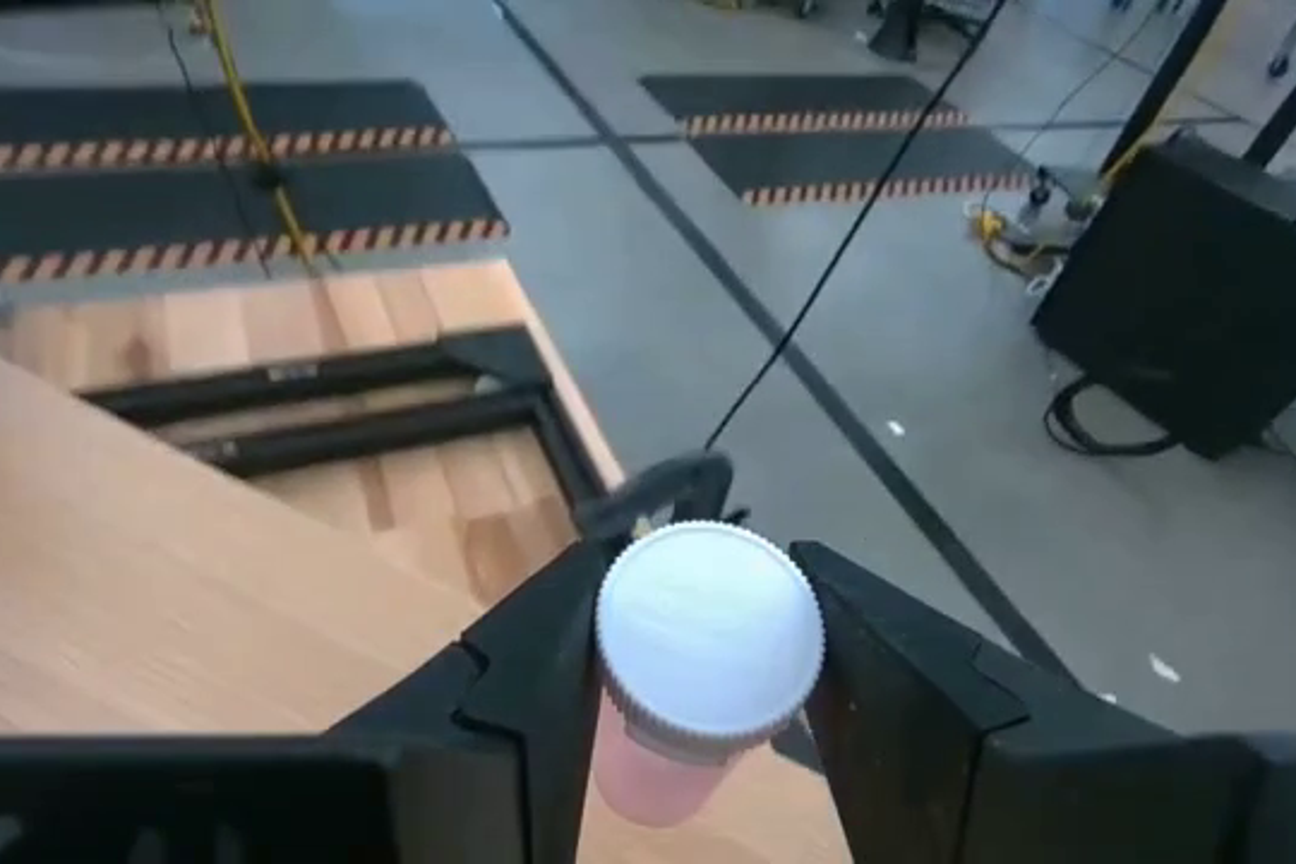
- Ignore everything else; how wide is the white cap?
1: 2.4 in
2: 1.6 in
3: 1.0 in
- 3
